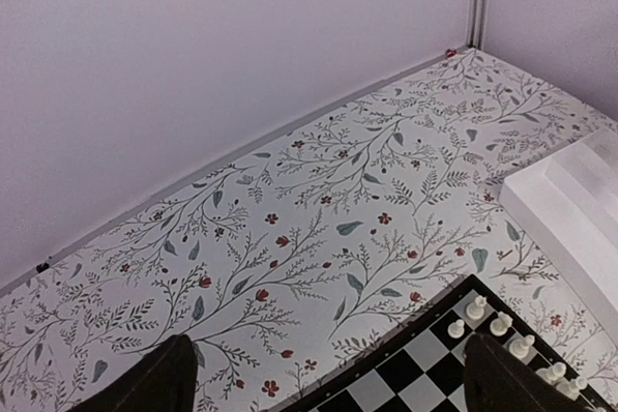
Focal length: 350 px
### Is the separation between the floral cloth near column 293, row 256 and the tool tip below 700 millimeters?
yes

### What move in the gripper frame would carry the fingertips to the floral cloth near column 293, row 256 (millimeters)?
42 millimeters to the left, 166 millimeters down, 263 millimeters forward

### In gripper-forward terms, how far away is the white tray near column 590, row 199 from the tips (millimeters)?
261 millimeters

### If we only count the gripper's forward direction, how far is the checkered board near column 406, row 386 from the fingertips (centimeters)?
10.4 centimeters

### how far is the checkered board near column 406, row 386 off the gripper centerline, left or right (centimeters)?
6.8 centimeters to the right

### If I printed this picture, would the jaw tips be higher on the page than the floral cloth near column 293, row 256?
no

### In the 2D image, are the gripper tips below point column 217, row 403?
no

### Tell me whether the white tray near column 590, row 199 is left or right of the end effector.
right

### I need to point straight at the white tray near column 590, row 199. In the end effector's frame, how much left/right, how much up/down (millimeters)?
336 millimeters to the right, 94 millimeters down

